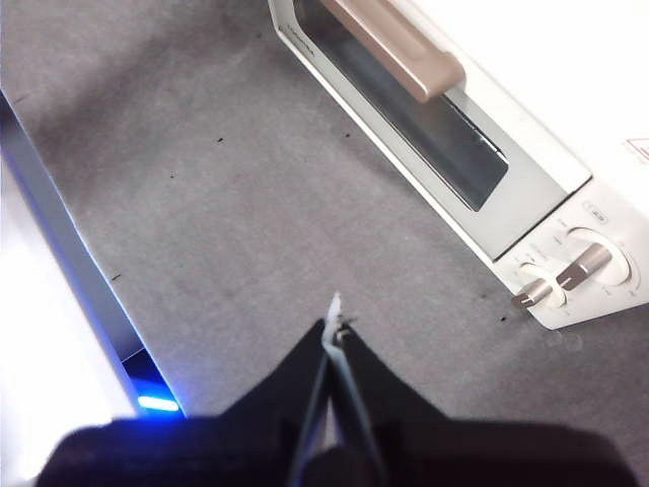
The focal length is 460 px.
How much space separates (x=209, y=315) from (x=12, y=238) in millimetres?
197

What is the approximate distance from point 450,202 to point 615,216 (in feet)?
0.496

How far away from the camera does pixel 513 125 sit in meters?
0.223

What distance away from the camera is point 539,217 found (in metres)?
0.267

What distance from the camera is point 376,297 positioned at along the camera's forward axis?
1.278ft

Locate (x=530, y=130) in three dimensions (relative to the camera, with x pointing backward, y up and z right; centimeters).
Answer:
(-21.6, 5.3, 9.3)

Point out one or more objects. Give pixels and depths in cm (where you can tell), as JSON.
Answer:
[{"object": "blue light", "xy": [157, 405]}, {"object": "table", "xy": [224, 183], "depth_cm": 42.4}, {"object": "oven", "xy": [527, 91], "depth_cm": 20.9}]

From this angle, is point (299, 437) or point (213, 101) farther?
point (213, 101)

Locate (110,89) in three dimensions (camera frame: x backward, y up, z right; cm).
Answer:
(-45.6, 15.1, -22.1)

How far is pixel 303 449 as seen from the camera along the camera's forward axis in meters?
0.082

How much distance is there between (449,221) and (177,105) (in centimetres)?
28.4

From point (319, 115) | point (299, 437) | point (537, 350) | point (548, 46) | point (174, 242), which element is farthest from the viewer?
point (319, 115)

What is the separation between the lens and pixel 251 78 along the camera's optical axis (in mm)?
456

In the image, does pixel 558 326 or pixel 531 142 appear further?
pixel 558 326

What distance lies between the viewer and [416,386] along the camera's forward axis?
368 mm

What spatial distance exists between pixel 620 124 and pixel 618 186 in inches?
1.12

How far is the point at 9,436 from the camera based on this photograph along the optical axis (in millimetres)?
367

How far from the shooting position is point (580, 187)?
8.56 inches
